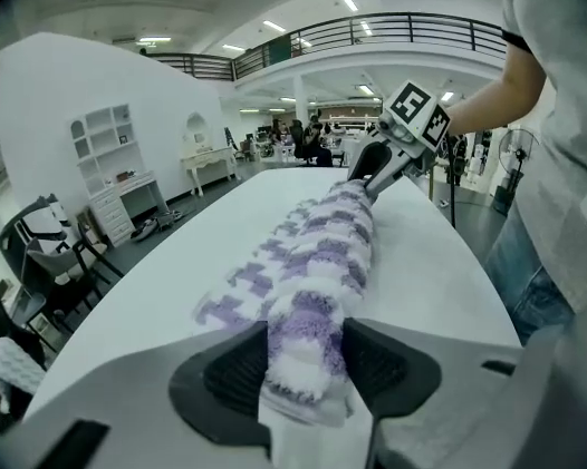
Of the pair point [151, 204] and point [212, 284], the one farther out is point [151, 204].
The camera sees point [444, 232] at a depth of twenty-five centimetres.
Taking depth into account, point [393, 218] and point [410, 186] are twenty-five centimetres apart.
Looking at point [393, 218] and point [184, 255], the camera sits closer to point [184, 255].
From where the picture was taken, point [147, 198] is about two hundred fifty-one centimetres away.
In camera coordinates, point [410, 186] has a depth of forty-five centimetres.
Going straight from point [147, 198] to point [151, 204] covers twelve centimetres.
